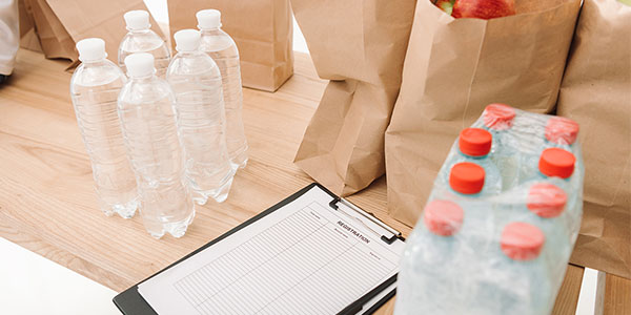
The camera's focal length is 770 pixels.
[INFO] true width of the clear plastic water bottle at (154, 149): 5.3 cm.
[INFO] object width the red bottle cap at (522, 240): 3.0 cm.
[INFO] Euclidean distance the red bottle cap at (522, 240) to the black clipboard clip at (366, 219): 29.3 cm.
